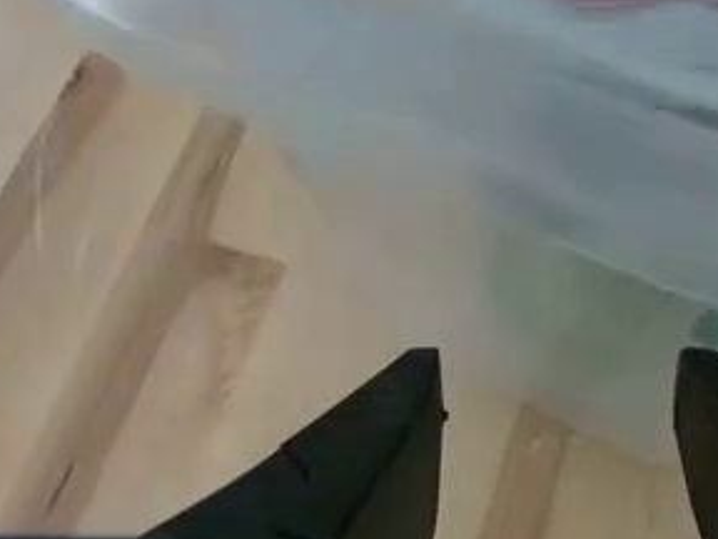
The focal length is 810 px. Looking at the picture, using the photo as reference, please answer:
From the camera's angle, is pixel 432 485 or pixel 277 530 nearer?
pixel 277 530

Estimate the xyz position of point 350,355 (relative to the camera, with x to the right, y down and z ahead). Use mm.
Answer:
(-2, 25, 234)

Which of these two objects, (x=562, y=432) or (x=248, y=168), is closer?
(x=562, y=432)

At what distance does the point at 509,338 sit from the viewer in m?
0.23

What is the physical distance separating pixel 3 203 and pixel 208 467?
107mm

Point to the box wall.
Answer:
[482, 88]

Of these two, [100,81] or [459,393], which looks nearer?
[459,393]

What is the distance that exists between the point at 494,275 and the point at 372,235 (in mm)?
40

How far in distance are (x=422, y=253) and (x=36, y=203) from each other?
120 millimetres

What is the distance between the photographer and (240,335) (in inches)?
9.39

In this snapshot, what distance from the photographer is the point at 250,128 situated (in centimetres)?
26.5

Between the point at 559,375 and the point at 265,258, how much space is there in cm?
9.4

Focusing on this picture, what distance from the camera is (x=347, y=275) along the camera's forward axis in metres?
0.24

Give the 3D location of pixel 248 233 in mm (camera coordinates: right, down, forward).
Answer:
(-33, -11, 251)

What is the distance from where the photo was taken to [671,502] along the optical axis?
0.21m

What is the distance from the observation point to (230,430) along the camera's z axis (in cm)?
22.8

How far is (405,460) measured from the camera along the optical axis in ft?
0.26

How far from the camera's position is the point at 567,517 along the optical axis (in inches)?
8.37
